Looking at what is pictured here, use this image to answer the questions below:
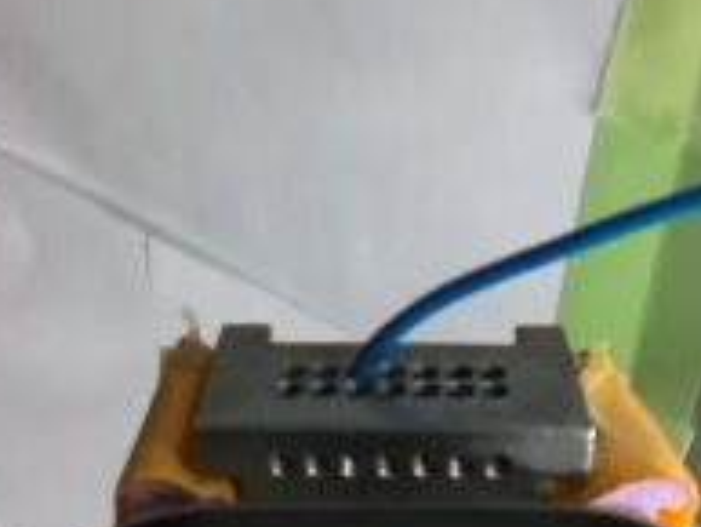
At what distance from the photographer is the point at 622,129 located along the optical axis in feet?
1.079

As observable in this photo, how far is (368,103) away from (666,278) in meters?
0.115

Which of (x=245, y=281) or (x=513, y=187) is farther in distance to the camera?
(x=245, y=281)

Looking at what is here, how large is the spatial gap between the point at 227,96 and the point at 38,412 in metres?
0.226

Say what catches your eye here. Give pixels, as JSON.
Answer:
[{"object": "grey multi-pin connector", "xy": [397, 408]}]

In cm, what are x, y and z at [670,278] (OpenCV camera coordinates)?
(10.0, 0.5, 33.9)

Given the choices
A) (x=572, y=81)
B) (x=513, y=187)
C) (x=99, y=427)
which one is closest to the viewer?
(x=572, y=81)

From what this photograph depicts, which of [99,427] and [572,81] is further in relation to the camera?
[99,427]

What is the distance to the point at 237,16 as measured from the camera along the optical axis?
38.9cm

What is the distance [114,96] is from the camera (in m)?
0.436

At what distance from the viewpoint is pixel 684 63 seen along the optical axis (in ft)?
1.025

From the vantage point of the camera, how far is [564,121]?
1.111 ft

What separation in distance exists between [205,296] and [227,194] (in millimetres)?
50

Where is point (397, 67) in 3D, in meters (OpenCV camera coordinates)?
(0.016, -0.065, 0.362)

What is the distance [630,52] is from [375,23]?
8.6 centimetres

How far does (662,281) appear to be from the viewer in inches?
13.42

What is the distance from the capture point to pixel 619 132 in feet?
1.082

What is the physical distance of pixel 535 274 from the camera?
14.30 inches
